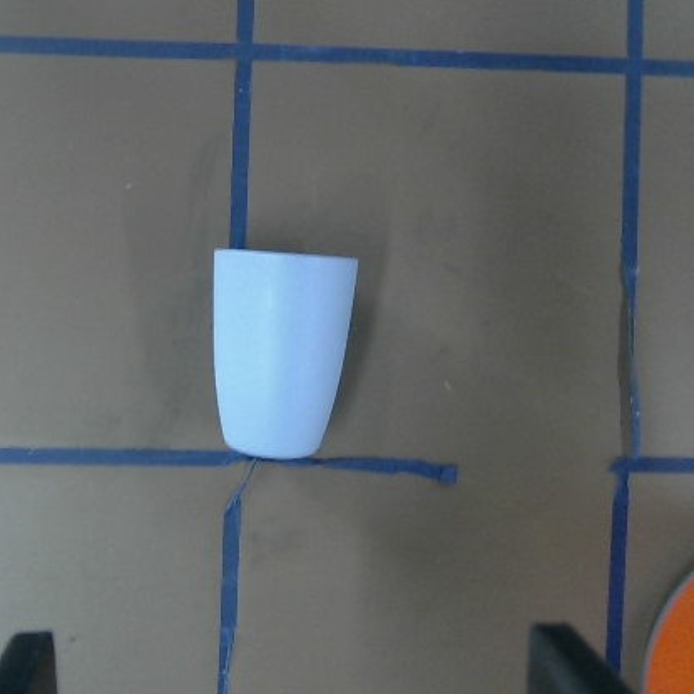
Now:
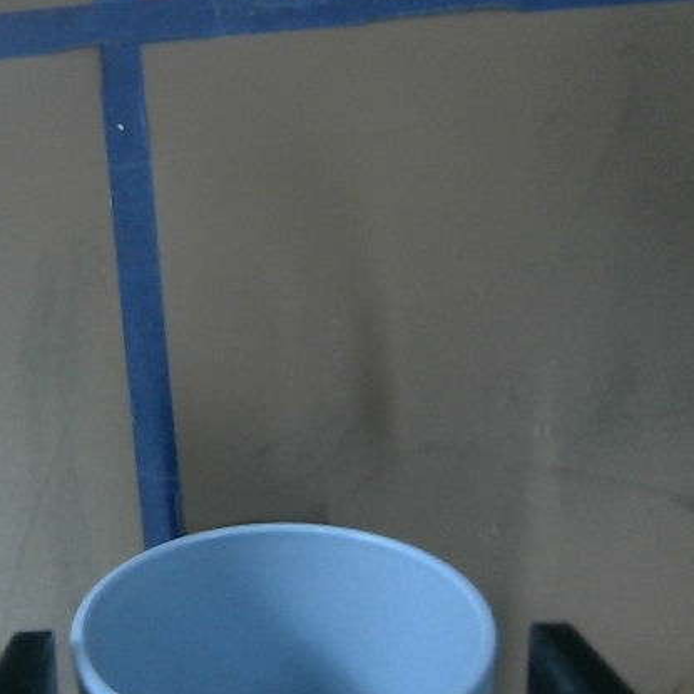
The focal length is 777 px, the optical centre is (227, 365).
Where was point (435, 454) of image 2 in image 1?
[350, 235]
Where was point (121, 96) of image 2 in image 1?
[241, 78]
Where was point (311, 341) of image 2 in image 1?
[305, 183]
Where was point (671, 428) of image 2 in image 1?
[446, 236]
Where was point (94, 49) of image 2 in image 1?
[234, 60]
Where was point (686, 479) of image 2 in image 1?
[451, 258]
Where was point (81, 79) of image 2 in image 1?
[227, 70]
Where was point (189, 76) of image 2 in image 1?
[269, 74]
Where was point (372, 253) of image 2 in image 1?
[332, 151]
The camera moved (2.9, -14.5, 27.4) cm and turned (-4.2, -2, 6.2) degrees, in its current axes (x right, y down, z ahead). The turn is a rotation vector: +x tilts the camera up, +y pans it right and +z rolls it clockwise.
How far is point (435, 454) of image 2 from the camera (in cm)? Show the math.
Same point in image 1: (350, 235)
Lens distortion: small
Without the rotation = (350, 235) rotated by (4.2, 2, -6.2) degrees = (362, 160)
Parallax in y = 160 - 454 = -294 px
Pixels from centre = 160 - 365 = -205 px
Depth = (focal length · move down - pixels from centre · move ahead) / parallax = (777 · (-14.5) - (-205) · 27.4) / (-294) = (-11266.5 - (-5617)) / (-294) = -5649.5 / (-294) = 19.2 cm
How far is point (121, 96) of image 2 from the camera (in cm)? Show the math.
Same point in image 1: (241, 78)
Lens distortion: small
Without the rotation = (241, 78) rotated by (4.2, 2, -6.2) degrees = (234, 10)
Parallax in x = 234 - 121 = 113 px
Pixels from centre = 234 - 227 = 7 px
Depth = (focal length · move right - pixels from centre · move ahead) / parallax = (777 · 2.9 - 7 · 27.4) / 113 = (2253.3 - 191.8) / 113 = 2061.5 / 113 = 18.2 cm
